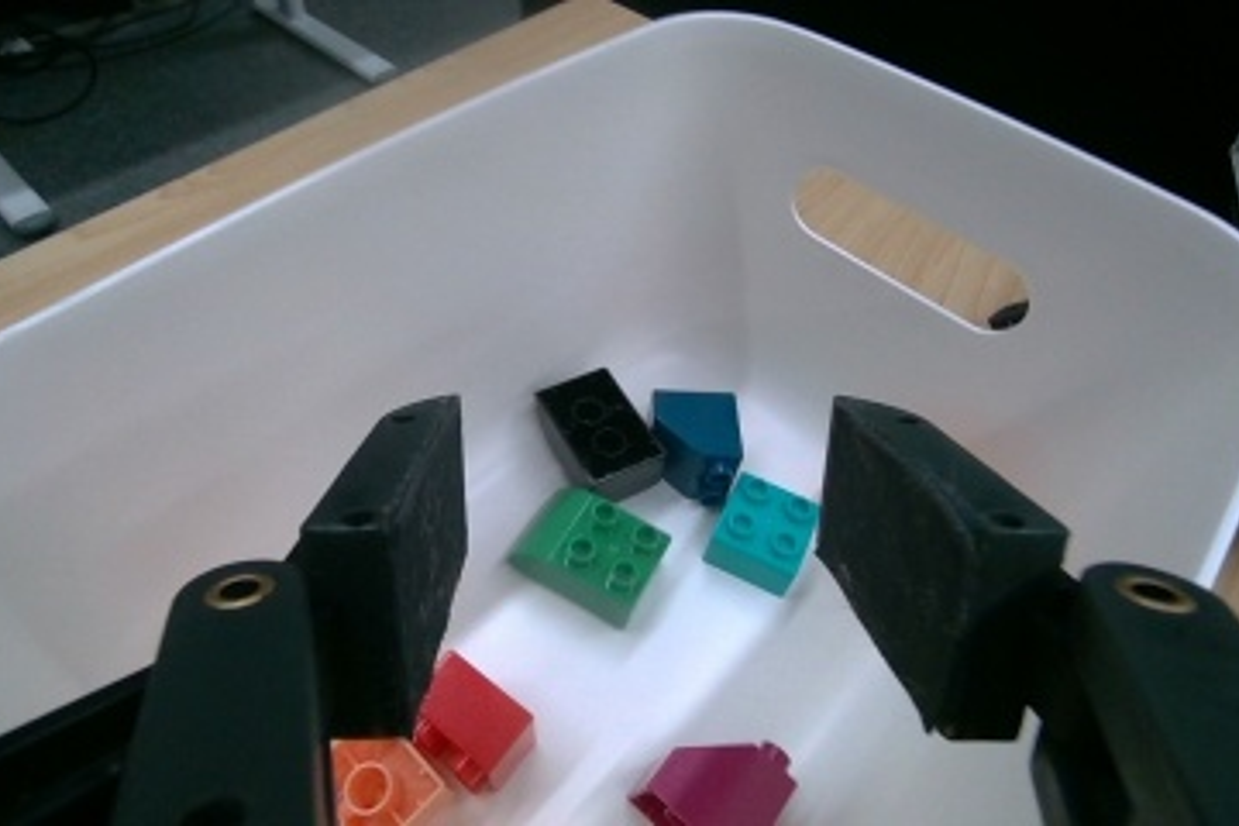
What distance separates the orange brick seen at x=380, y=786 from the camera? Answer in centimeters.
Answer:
20.3 cm.
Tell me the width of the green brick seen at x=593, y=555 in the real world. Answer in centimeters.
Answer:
4.3 cm.
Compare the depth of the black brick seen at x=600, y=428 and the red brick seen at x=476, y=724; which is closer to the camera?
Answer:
The red brick.
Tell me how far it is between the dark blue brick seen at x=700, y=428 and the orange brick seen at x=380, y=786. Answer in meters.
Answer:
0.154 m.
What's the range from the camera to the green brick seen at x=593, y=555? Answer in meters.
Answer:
0.249 m.
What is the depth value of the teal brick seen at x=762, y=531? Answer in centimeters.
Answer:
26.2 cm.
